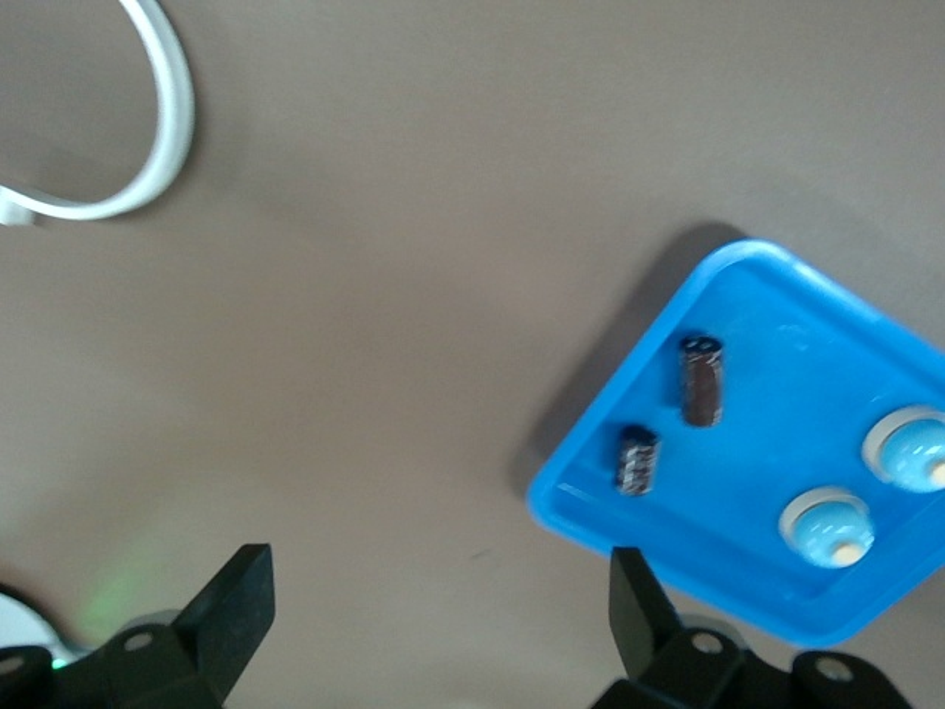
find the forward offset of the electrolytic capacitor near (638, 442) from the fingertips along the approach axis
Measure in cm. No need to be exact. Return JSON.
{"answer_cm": 26}

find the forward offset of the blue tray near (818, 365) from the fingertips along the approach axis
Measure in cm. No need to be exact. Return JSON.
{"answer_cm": 26}

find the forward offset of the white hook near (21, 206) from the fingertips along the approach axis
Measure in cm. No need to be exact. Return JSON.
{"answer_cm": 22}

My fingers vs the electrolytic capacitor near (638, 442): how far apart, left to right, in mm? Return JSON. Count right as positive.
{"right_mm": 129}

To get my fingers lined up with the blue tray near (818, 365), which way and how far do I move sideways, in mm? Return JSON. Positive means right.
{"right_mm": 262}

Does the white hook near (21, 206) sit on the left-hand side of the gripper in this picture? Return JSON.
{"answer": true}

